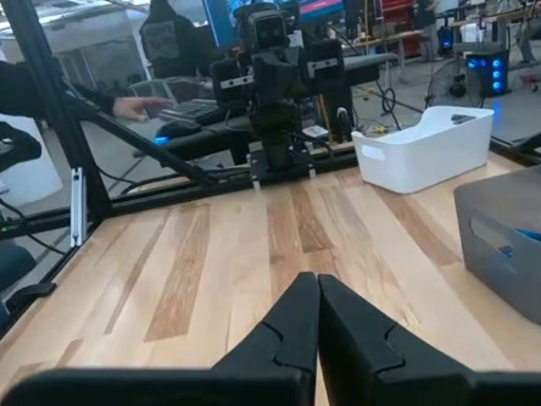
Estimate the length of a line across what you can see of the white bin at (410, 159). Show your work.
True size ≈ 20.6 cm
Opposite edges: (361, 169), (491, 128)
Apparent size = √((491 - 361)² + (169 - 128)²) = 136 px
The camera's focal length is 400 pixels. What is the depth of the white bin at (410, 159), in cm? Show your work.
Depth = focal length × true size / apparent size = 400 × 20.6 / 136 = 60.6 cm
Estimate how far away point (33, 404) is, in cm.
3.6
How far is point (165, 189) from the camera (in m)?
0.812
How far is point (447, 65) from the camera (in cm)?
421.9
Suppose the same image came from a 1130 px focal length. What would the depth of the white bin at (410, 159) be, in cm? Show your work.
Depth = focal length × true size / apparent size = 1130 × 20.6 / 136 = 171.2 cm
